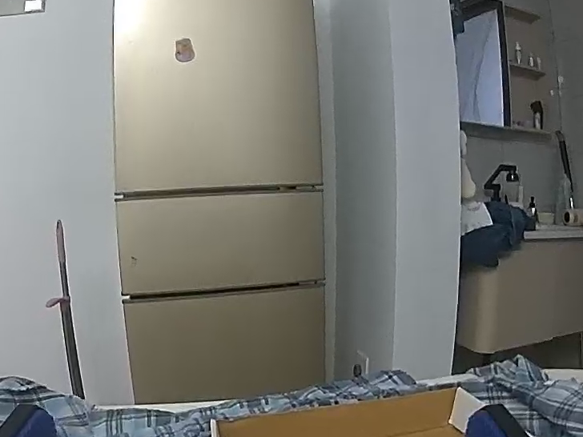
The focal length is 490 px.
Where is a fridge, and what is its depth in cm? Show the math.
Position in the image: (220, 199)
Opposite edges: (115, 152), (320, 148)
Span in the image = √((320 - 115)² + (152 - 148)²) = 205 px
True span ≈ 51.3 cm
Distance from the camera = focal length · true span / span in the image = 490 · 51.3 / 205 = 122.6 cm
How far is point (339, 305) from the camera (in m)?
1.851
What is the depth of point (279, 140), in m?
1.209
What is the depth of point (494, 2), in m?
1.805
